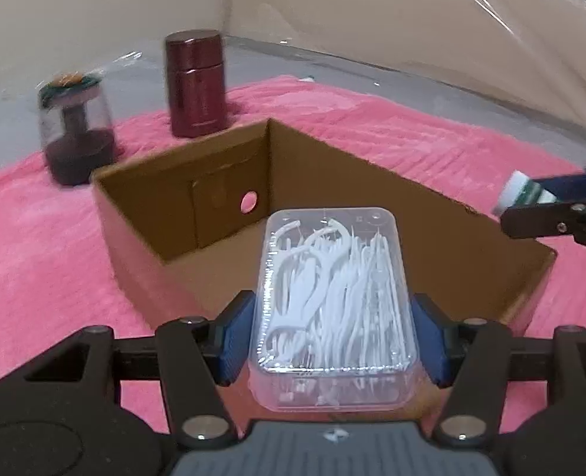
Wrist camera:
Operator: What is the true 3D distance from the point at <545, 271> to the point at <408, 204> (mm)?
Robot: 138 mm
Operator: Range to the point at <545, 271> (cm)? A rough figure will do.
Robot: 26 cm
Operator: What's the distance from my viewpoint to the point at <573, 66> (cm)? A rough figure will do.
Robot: 77 cm
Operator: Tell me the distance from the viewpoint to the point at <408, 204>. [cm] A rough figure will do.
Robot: 37 cm
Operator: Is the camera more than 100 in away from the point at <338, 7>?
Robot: Nope
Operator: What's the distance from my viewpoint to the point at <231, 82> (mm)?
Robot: 1062 mm
